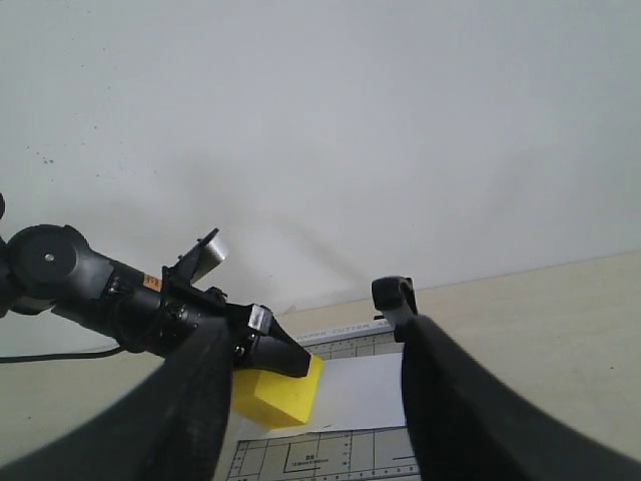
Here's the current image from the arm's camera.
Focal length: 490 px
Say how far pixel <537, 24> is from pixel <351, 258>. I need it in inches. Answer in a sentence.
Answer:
The segment joining pixel <537, 24> and pixel <351, 258> has a length of 15.1 in.
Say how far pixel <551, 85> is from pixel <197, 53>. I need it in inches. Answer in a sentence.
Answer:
The segment joining pixel <551, 85> and pixel <197, 53> has a length of 17.6 in.
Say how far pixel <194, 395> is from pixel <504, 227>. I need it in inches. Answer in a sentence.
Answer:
The segment joining pixel <194, 395> and pixel <504, 227> has a length of 26.0 in.
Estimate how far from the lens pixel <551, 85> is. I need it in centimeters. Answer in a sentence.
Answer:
Relative to the camera, pixel <551, 85> sits at a depth of 60.8 cm.
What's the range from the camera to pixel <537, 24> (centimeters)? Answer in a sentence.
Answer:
Seen from the camera, pixel <537, 24> lies at a depth of 58.4 cm.
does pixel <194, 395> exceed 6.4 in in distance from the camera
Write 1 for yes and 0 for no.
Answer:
0
